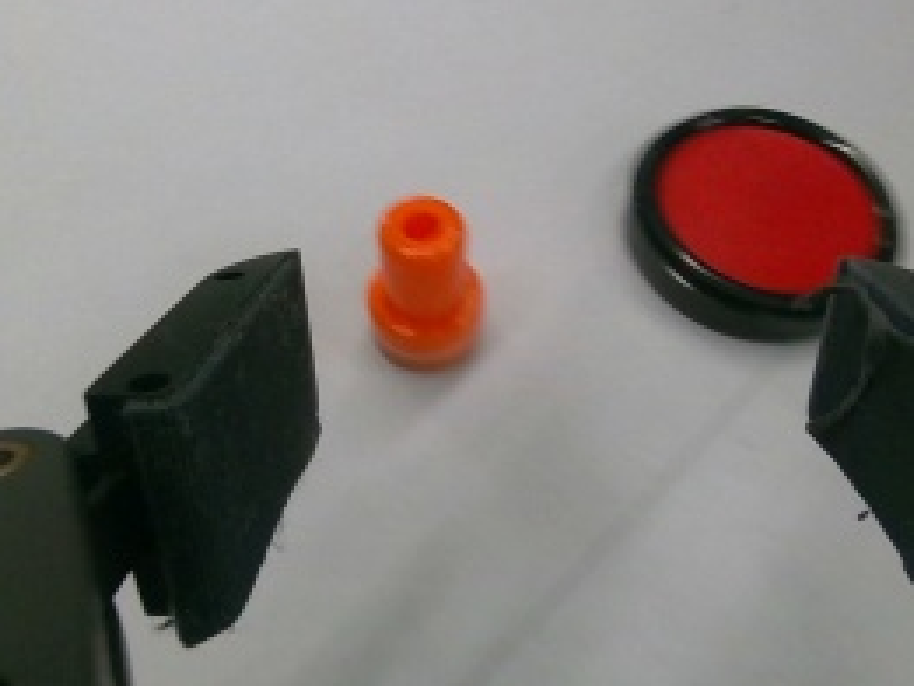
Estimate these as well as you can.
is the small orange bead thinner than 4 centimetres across yes
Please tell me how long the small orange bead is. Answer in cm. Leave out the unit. 3.7
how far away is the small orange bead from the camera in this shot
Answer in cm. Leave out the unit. 15.8
